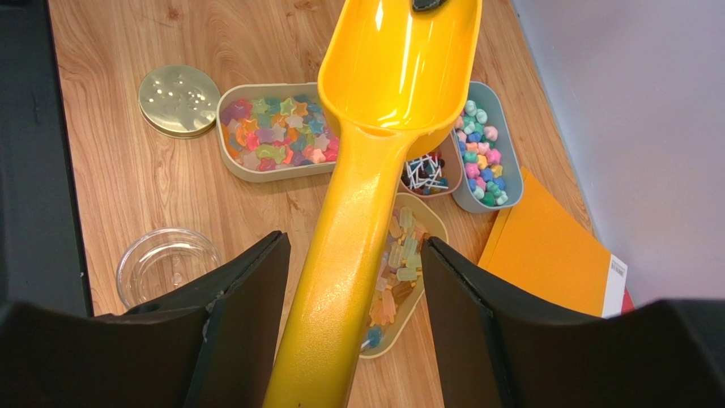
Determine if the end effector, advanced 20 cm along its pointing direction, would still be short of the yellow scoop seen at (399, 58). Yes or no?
No
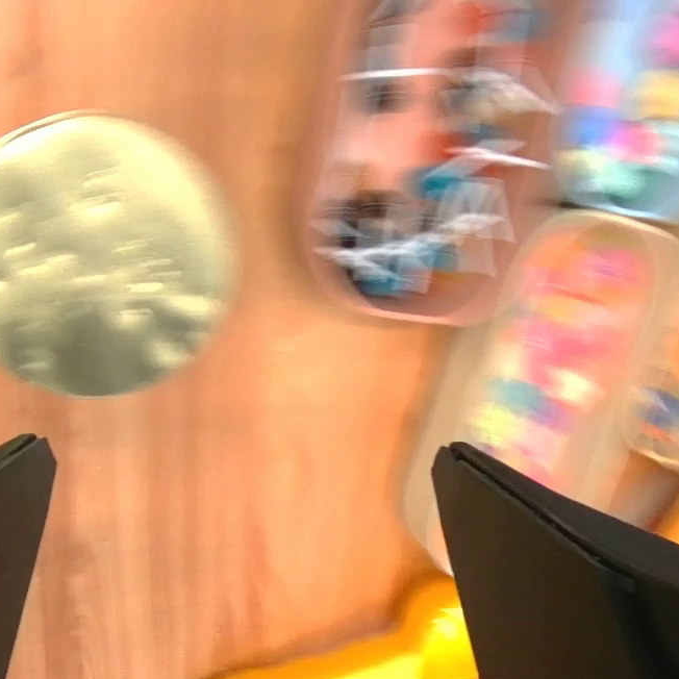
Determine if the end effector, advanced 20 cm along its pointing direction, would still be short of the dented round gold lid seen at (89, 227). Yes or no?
No
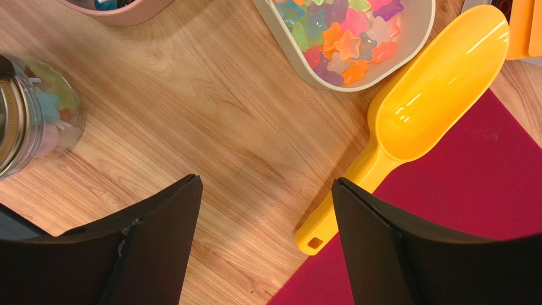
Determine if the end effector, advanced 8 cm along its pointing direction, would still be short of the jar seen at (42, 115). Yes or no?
No
